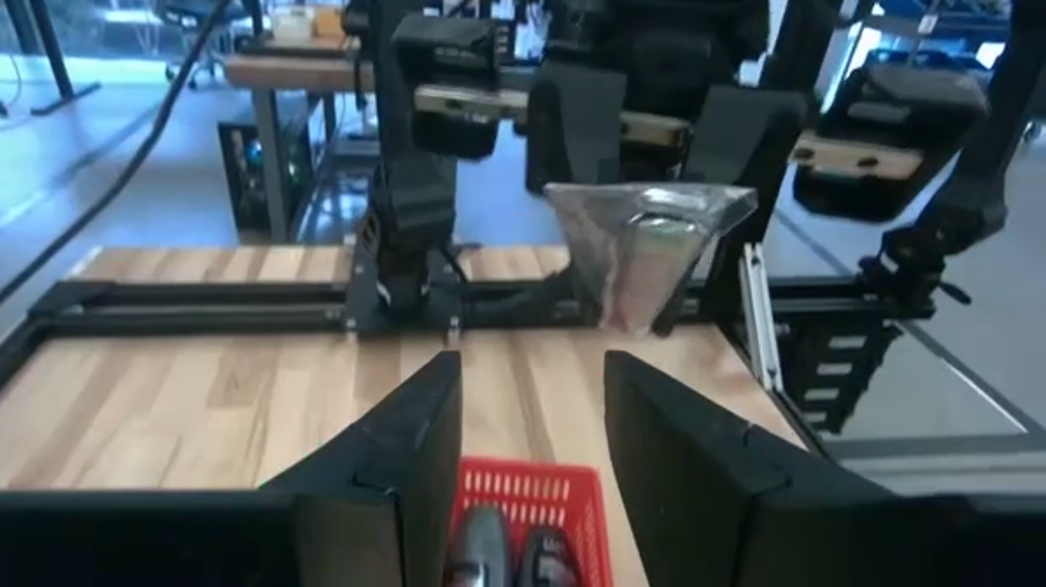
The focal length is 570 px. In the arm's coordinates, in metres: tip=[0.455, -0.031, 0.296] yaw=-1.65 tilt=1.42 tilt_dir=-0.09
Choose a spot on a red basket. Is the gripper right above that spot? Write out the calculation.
Red basket: pixel (545, 493)
Going straight down, the gripper lands: below the picture
Error right in the picture ~ 0.040 m
Error up in the picture ~ 0.198 m
Picture right, in the arm's axes = (cos(yaw), sin(yaw)) = (cos(-1.65), sin(-1.65)) = (-0.079, -0.997)
Picture up, in the arm's axes = (-sin(yaw), cos(yaw)) = (0.997, -0.079)
Move = error right * picture right + error up * picture up = 0.040 * (-0.079, -0.997) + 0.198 * (0.997, -0.079) = (0.194, -0.056) m
Goal = tip + move = (0.455, -0.031) + (0.194, -0.056) = (0.649, -0.087) m
Length of the move = sqrt(0.194**2 + (-0.056)**2) = 0.202 m
Lined up (within 0.02 m)? 0.202 >= 0.02, so no
